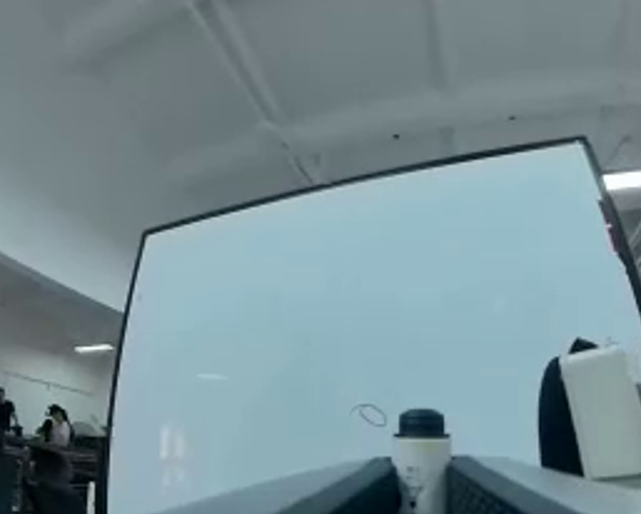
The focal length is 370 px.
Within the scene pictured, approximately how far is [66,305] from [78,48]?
260.7cm

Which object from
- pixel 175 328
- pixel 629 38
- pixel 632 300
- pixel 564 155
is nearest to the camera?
pixel 632 300

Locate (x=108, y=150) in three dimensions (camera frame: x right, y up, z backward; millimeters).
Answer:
(-1910, 927, -3223)

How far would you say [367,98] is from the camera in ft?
9.529

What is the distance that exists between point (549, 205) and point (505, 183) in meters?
0.107

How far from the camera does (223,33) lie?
248.6 cm

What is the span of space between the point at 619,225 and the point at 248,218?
0.837m

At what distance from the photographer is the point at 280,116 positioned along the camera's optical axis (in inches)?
122.12

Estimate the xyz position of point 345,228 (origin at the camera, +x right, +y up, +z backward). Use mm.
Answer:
(53, 63, -827)

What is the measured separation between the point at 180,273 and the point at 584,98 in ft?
10.171

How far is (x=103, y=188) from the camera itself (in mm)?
3282

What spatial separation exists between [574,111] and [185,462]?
11.669ft

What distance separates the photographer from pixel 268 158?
137.93 inches

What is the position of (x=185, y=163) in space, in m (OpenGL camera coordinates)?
(-1.317, 0.894, -3.623)

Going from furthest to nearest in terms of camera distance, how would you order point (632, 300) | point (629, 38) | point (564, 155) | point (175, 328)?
1. point (629, 38)
2. point (175, 328)
3. point (564, 155)
4. point (632, 300)

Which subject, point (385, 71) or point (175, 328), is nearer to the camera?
point (175, 328)

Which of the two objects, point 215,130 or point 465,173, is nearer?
point 465,173

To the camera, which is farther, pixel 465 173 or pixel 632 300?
pixel 465 173

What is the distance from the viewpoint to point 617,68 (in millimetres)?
2237

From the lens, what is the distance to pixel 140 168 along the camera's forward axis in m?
3.588

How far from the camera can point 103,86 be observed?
2.978 metres

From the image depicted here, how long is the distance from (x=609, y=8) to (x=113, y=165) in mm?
4226

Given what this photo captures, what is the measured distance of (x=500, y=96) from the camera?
263.2cm
